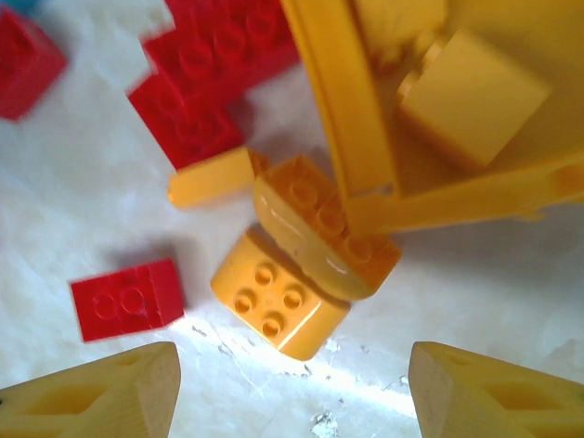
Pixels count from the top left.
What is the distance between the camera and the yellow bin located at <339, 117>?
138mm
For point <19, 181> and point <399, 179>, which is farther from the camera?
Point <19, 181>
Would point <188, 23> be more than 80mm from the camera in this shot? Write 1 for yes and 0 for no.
1
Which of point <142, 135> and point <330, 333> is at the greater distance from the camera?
Point <142, 135>
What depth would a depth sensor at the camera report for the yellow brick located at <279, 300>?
160mm
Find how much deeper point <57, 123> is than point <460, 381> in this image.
138mm
